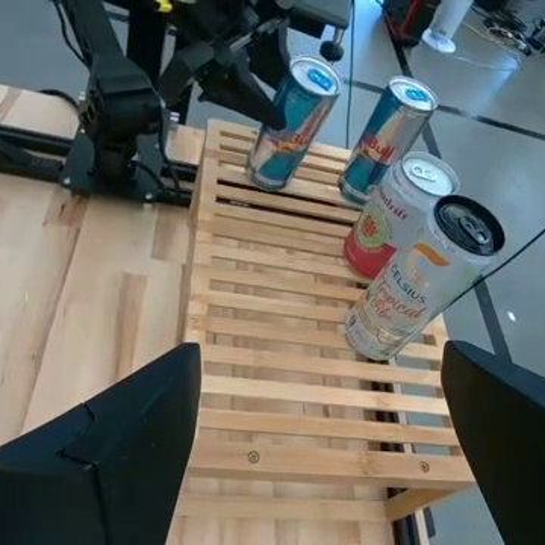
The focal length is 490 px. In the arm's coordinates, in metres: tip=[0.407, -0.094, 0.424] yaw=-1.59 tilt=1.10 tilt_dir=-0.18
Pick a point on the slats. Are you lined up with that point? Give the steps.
Slats: at (300, 392)
Where the gripper would land if lowered vertically: below the image
Offset right in the image ≈ 0.086 m
Offset up in the image ≈ 0.132 m
Image right, in the arm's axes = (cos(yaw), sin(yaw)) = (cos(-1.59), sin(-1.59)) = (-0.019, -1.000)
Image up, in the arm's axes = (-sin(yaw), cos(yaw)) = (1.000, -0.019)
Move = offset right · image right + offset up · image up = 0.086 · (-0.019, -1.000) + 0.132 · (1.000, -0.019) = (0.130, -0.089) m
Goal = tip + move = (0.407, -0.094) + (0.130, -0.089) = (0.537, -0.183) m
Length of the move = √(0.130² + (-0.089)²) = 0.158 m
Lined up (within 0.02 m)? 0.158 ≥ 0.02, so no
